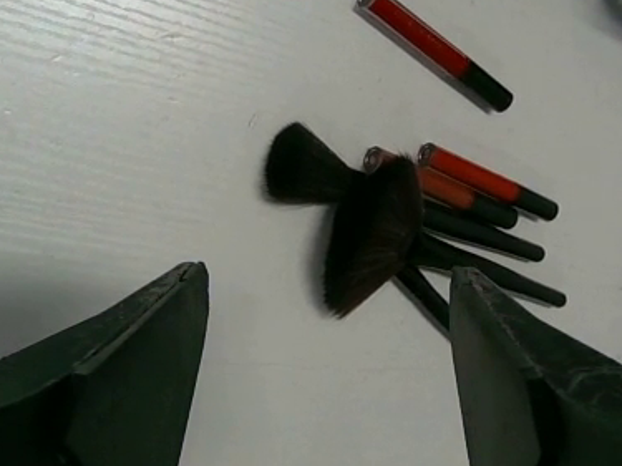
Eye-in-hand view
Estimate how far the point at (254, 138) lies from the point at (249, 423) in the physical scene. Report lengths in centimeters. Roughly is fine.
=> About 13 centimeters, straight-line.
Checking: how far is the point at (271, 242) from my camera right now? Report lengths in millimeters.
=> 300 millimeters.
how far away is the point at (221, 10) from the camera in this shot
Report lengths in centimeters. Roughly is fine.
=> Around 27 centimeters.
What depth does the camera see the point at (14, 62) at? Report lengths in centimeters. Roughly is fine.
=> Estimated at 24 centimeters.
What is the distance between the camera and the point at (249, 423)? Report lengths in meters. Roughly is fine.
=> That's 0.31 meters.
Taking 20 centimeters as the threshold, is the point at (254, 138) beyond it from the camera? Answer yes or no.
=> Yes
